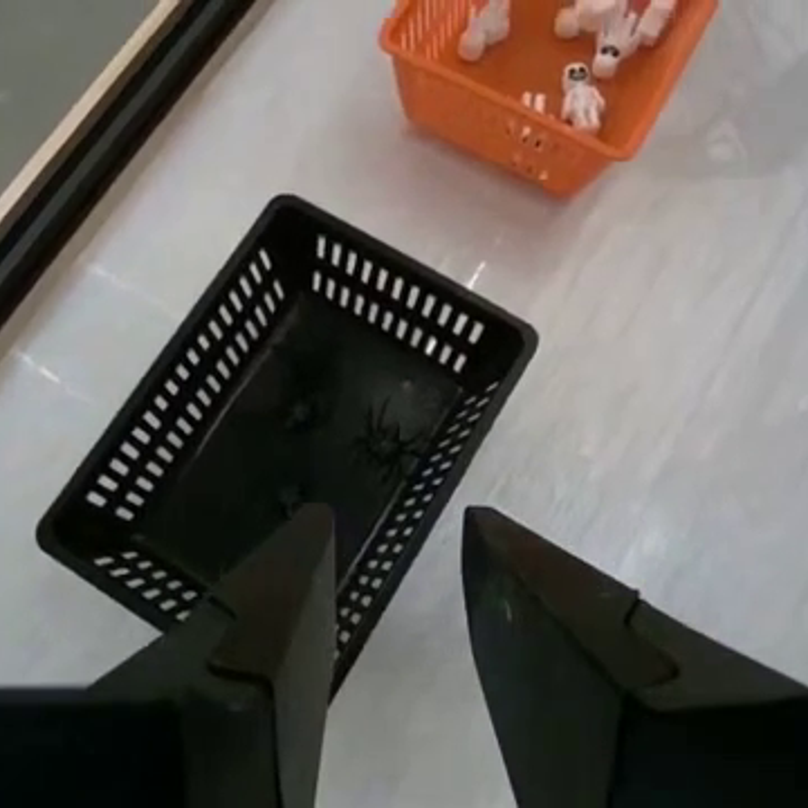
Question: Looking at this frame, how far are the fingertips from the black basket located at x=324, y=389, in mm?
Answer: 199

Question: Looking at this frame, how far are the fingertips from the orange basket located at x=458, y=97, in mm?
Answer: 243

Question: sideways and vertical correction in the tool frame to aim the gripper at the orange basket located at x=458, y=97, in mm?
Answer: 40 to the right, 75 up

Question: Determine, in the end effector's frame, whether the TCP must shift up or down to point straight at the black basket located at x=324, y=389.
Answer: down

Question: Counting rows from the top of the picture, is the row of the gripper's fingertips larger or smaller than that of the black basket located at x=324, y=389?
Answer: larger

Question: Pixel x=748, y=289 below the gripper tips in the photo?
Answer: no

